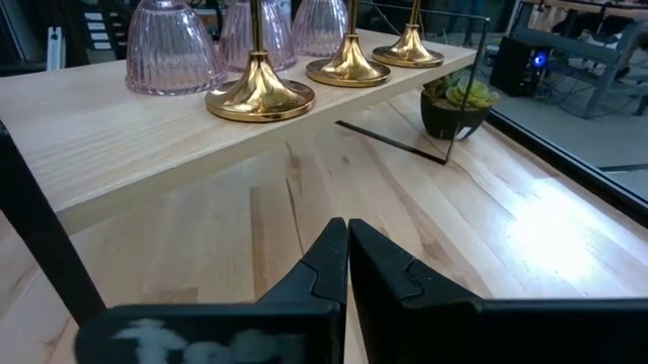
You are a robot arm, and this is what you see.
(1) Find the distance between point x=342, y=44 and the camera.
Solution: It's 251 mm away.
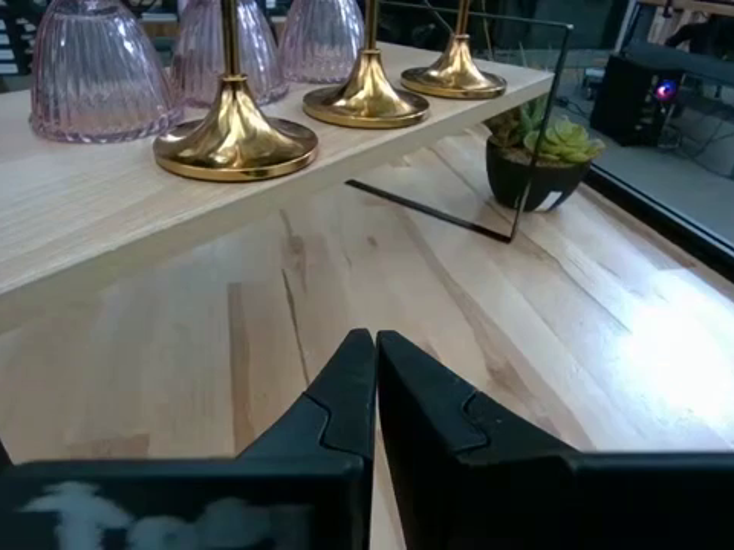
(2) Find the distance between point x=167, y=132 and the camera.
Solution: It's 208 mm away.
